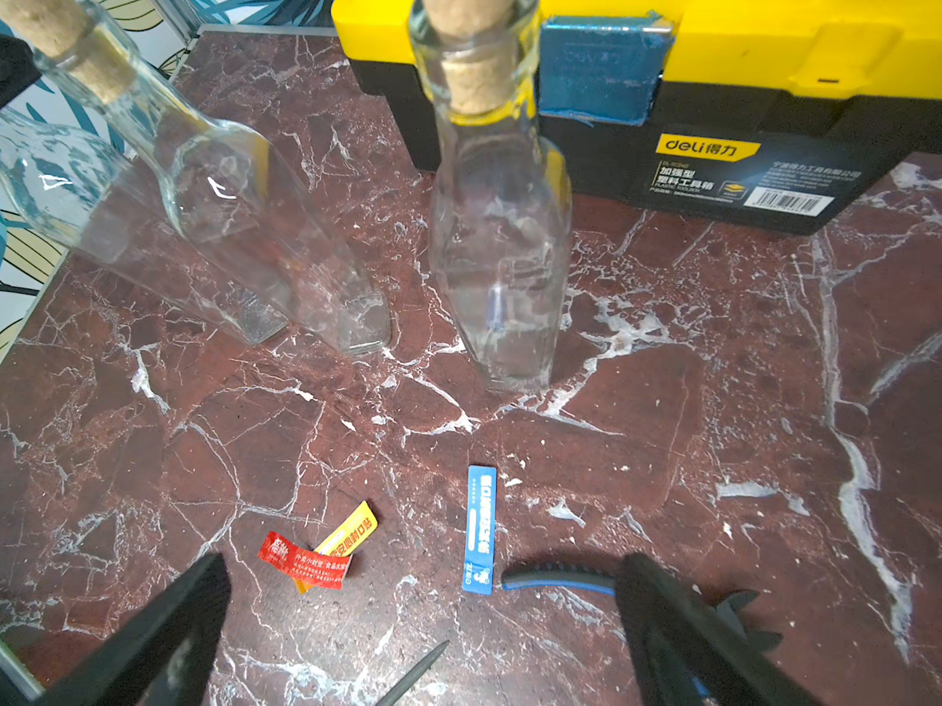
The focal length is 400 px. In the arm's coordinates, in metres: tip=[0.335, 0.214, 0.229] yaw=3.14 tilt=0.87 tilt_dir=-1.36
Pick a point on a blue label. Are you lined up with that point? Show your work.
Blue label: at (482, 476)
Spot straight below the gripper: (490, 537)
Offset right in the picture ≈ -0.004 m
Offset up in the picture ≈ 0.040 m
Picture right, in the arm's axes = (cos(yaw), sin(yaw)) = (cos(3.14), sin(3.14)) = (-1.000, 0.002)
Picture up, in the arm's axes = (-sin(yaw), cos(yaw)) = (-0.002, -1.000)
Move = offset right × picture right + offset up × picture up = -0.004 × (-1.000, 0.002) + 0.040 × (-0.002, -1.000) = (0.004, -0.040) m
Target = tip + move = (0.335, 0.214) + (0.004, -0.040) = (0.339, 0.174) m
Length of the move = √(0.004² + (-0.040)²) = 0.040 m
Lined up (within 0.02 m)? 0.040 ≥ 0.02, so no
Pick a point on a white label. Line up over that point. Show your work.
White label: at (792, 202)
Spot straight below the gripper: (490, 537)
Offset right in the picture ≈ 0.216 m
Offset up in the picture ≈ 0.197 m
Picture right, in the arm's axes = (cos(yaw), sin(yaw)) = (cos(3.14), sin(3.14)) = (-1.000, 0.002)
Picture up, in the arm's axes = (-sin(yaw), cos(yaw)) = (-0.002, -1.000)
Move = offset right × picture right + offset up × picture up = 0.216 × (-1.000, 0.002) + 0.197 × (-0.002, -1.000) = (-0.216, -0.197) m
Target = tip + move = (0.335, 0.214) + (-0.216, -0.197) = (0.119, 0.017) m
Length of the move = √((-0.216)² + (-0.197)²) = 0.292 m
Lined up to begin with (within 0.02 m)? 0.292 ≥ 0.02, so no
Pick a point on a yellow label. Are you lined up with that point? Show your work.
Yellow label: at (706, 148)
Spot straight below the gripper: (490, 537)
Offset right in the picture ≈ 0.157 m
Offset up in the picture ≈ 0.219 m
Picture right, in the arm's axes = (cos(yaw), sin(yaw)) = (cos(3.14), sin(3.14)) = (-1.000, 0.002)
Picture up, in the arm's axes = (-sin(yaw), cos(yaw)) = (-0.002, -1.000)
Move = offset right × picture right + offset up × picture up = 0.157 × (-1.000, 0.002) + 0.219 × (-0.002, -1.000) = (-0.157, -0.219) m
Target = tip + move = (0.335, 0.214) + (-0.157, -0.219) = (0.178, -0.005) m
Length of the move = √((-0.157)² + (-0.219)²) = 0.269 m
Lined up (within 0.02 m)? 0.269 ≥ 0.02, so no
